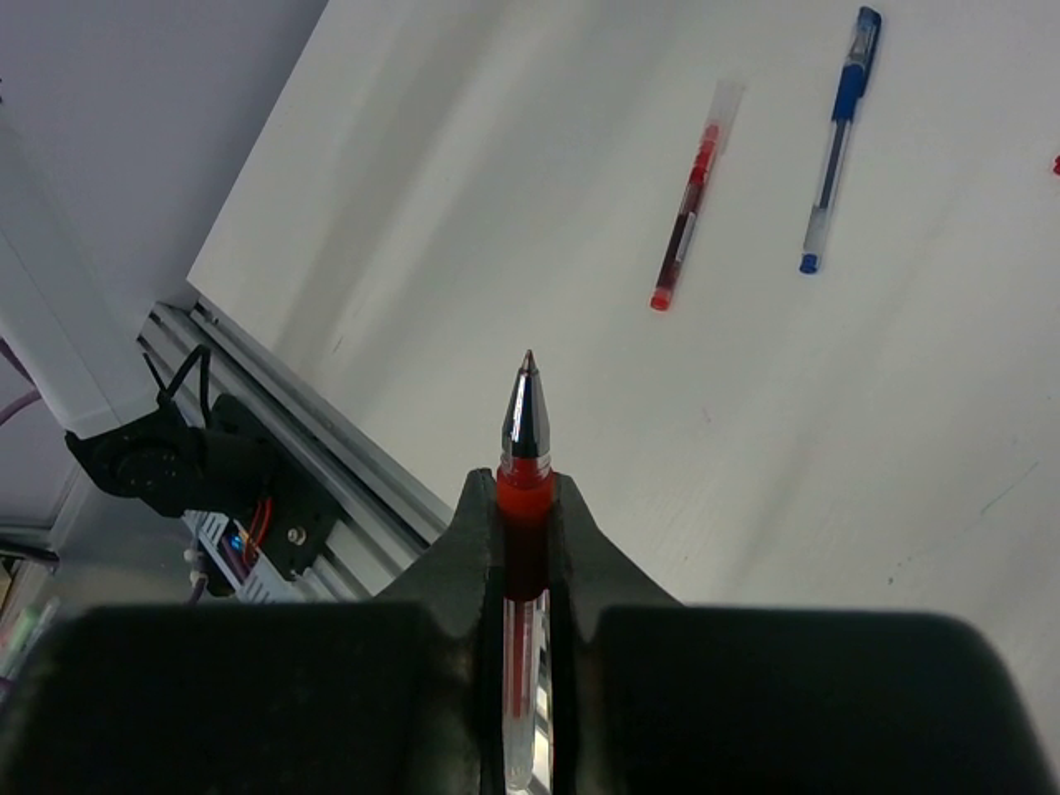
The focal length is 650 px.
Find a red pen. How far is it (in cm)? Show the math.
Location: (726, 91)
Opposite edges: (661, 309), (731, 81)
Span in pixels = √((731 − 661)² + (309 − 81)²) = 239 px
Physical span ≈ 14.5 cm
Distance = focal length × physical span ÷ span in pixels = 650 × 14.5 ÷ 239 = 39.4 cm
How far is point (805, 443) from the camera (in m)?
0.313
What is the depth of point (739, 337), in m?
0.344
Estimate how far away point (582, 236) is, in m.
0.416
